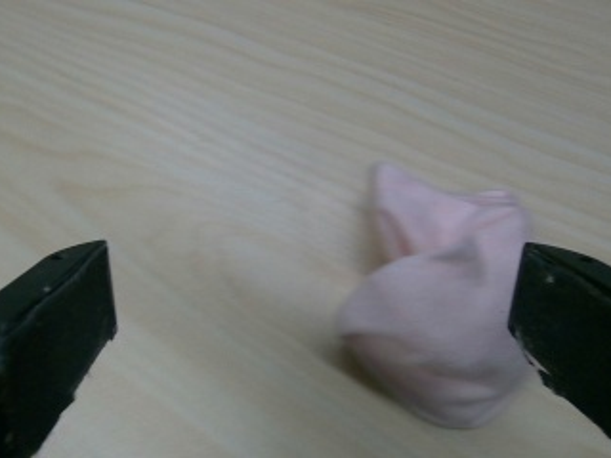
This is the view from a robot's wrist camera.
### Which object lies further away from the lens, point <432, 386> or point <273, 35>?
Point <273, 35>.

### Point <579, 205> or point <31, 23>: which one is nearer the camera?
Point <579, 205>.

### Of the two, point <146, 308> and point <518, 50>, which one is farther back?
Point <518, 50>.

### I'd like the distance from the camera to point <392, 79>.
About 0.229 m.

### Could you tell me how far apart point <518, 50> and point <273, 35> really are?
About 0.136 m.

